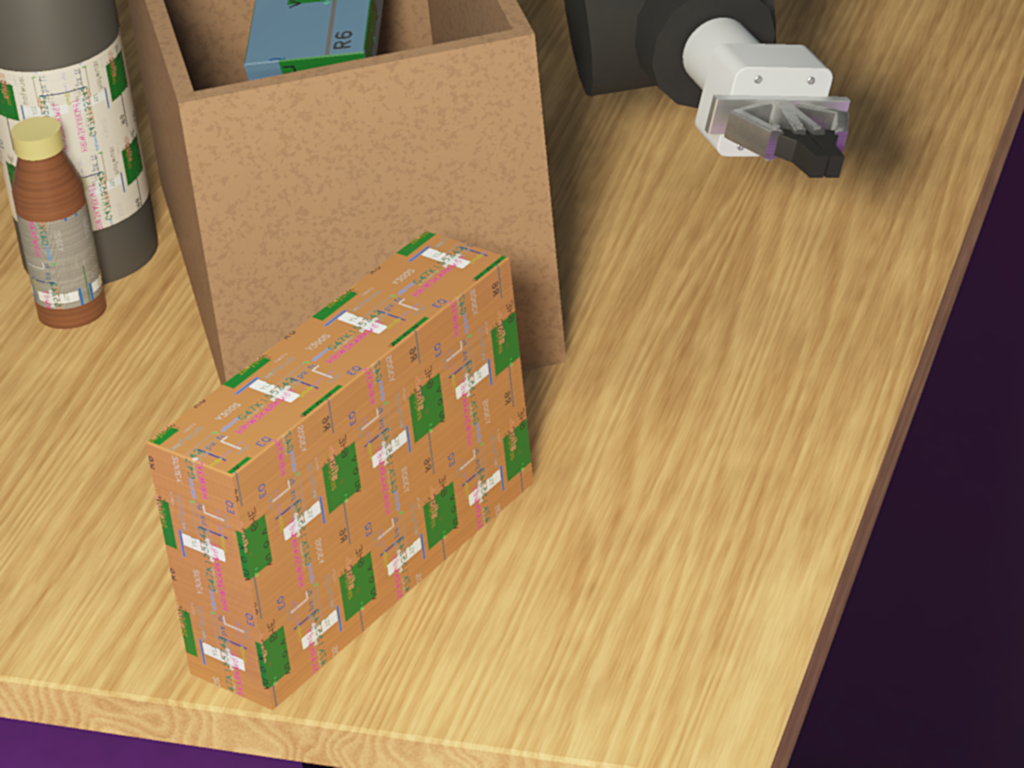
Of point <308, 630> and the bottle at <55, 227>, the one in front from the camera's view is point <308, 630>.
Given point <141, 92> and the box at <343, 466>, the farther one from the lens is point <141, 92>.
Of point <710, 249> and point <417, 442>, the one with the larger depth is point <710, 249>.
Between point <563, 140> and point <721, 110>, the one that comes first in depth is point <721, 110>.
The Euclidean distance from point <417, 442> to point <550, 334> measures 0.21 m.
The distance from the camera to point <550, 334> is 1.84 m.
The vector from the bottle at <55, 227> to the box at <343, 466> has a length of 0.37 m.
